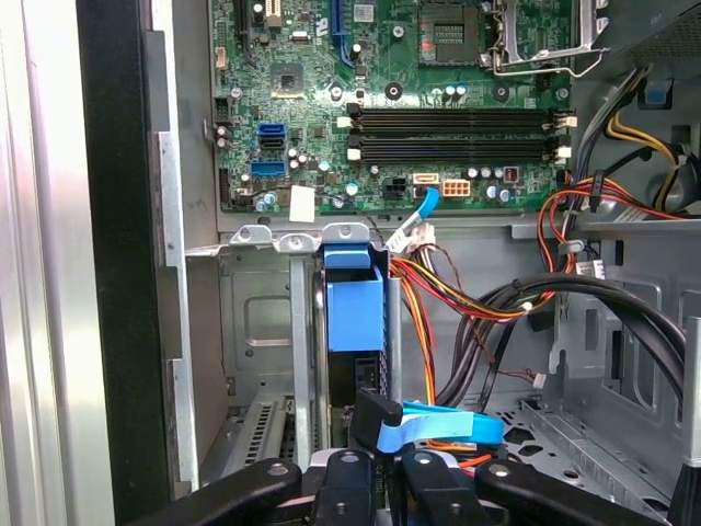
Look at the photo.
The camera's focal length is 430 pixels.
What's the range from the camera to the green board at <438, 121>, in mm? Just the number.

293

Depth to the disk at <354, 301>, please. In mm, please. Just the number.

163

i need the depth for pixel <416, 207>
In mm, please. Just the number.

305

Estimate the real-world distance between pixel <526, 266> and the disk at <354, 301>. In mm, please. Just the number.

208

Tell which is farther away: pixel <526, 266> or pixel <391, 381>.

pixel <526, 266>

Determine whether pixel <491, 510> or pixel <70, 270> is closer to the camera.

pixel <491, 510>

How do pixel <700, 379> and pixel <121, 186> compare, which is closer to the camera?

pixel <121, 186>

